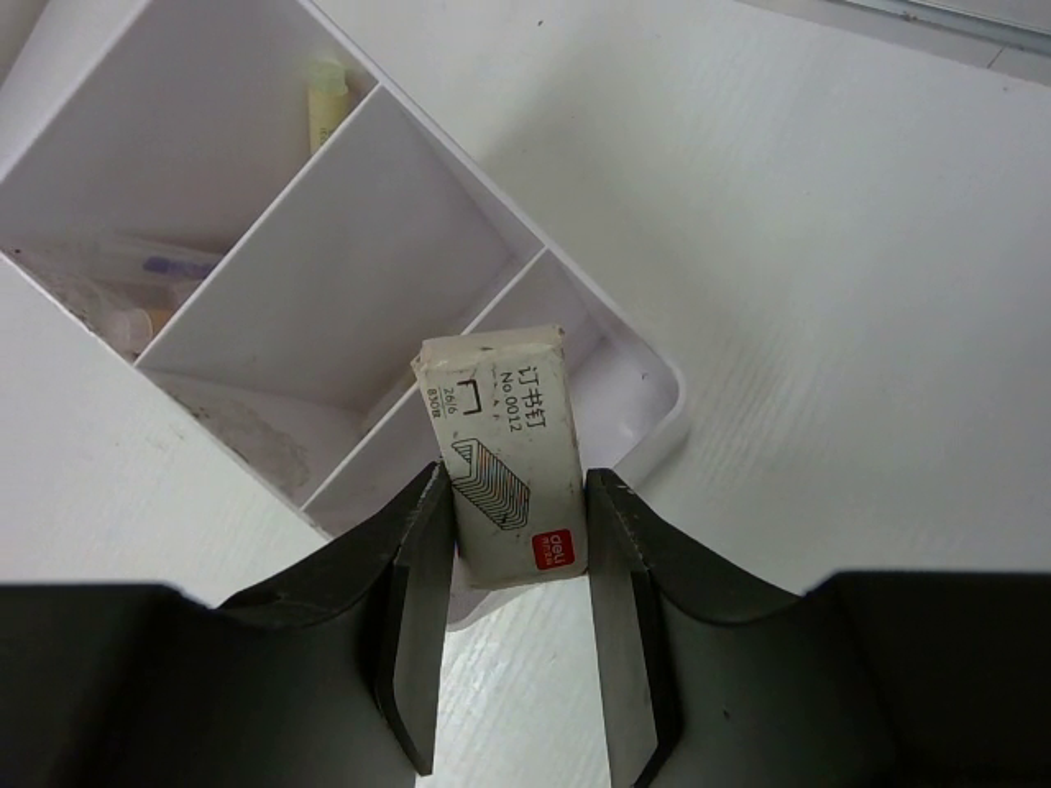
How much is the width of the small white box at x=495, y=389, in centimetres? 2.6 cm.
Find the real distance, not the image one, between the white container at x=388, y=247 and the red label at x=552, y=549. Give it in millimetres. 105 mm.
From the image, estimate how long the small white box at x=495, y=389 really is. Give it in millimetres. 54 mm.
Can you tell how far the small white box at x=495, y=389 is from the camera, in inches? 5.0 in.
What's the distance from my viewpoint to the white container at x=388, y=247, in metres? 0.193 m.
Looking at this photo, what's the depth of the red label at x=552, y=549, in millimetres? 137 mm.
